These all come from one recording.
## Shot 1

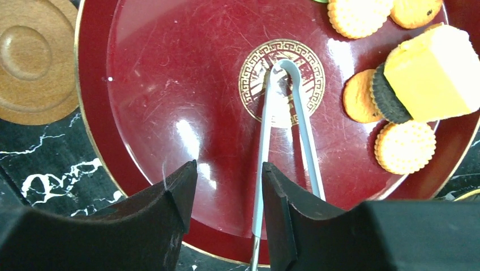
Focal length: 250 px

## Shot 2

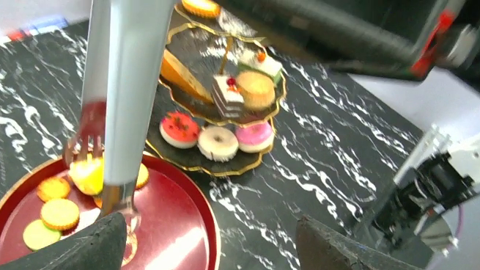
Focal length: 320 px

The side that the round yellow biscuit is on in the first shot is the right.
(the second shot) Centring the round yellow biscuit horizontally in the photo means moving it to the right.
